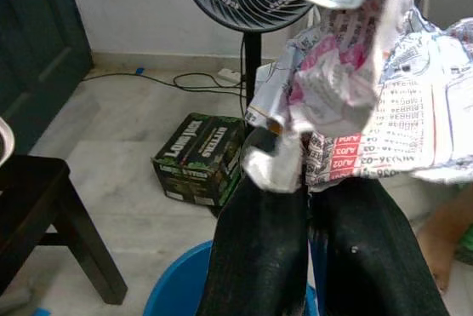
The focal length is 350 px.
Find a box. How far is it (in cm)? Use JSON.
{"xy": [196, 165], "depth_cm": 89.1}
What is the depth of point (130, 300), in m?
0.782
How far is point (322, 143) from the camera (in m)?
0.063
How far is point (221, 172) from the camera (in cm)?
92.4
